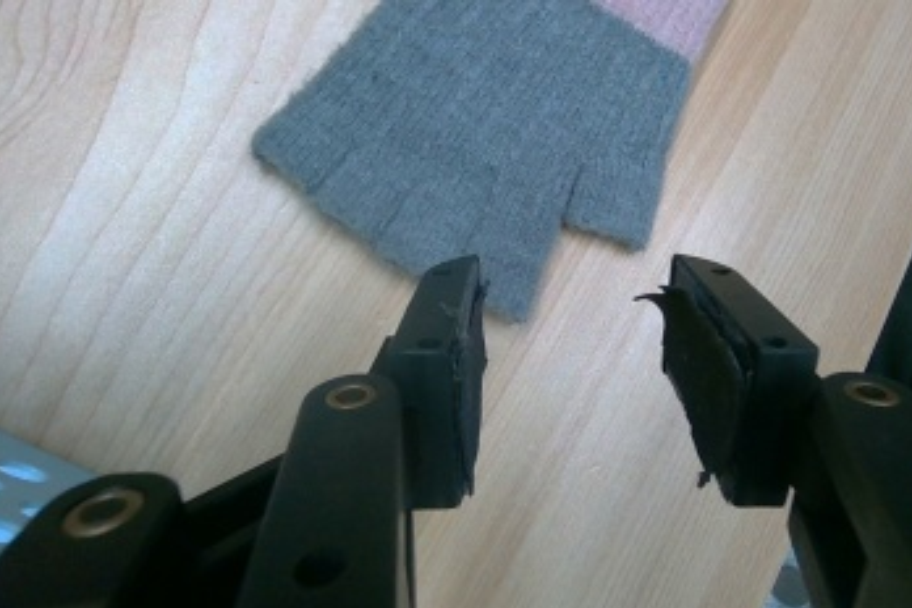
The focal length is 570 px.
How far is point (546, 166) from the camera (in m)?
0.18
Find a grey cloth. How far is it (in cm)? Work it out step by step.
Pixel: (473, 132)
Edge pixels: (342, 49), (652, 221)
Apparent span = sqrt((652 - 342)^2 + (221 - 49)^2) = 355 px
Real span: about 11.1 cm
Distance from the camera = focal length * real span / apparent span = 570 * 11.1 / 355 = 17.8 cm
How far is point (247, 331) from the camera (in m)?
0.16
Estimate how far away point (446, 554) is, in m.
0.16
